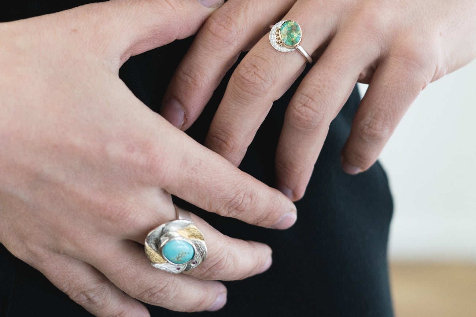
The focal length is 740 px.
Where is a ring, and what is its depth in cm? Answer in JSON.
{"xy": [176, 245], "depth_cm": 26.5}
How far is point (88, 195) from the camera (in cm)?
25.8
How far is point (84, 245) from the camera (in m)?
0.266
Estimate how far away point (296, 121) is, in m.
0.292
